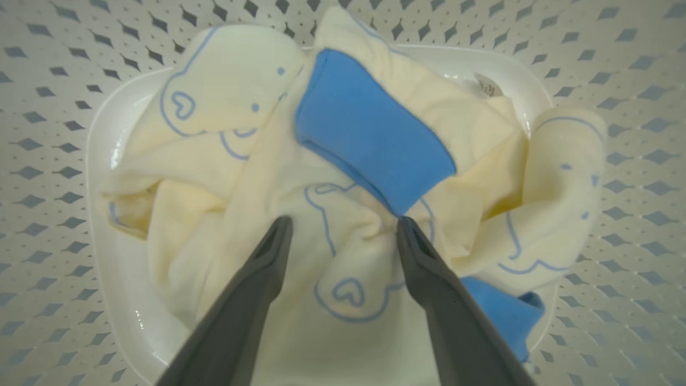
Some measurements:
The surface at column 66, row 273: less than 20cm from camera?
Yep.

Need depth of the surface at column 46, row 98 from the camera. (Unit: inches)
Approx. 4.3in.

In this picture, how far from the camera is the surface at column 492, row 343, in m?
Approx. 0.060m.

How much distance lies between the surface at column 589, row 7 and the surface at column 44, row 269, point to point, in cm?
Approx. 32.8cm.

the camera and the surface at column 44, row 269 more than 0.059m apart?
Yep.

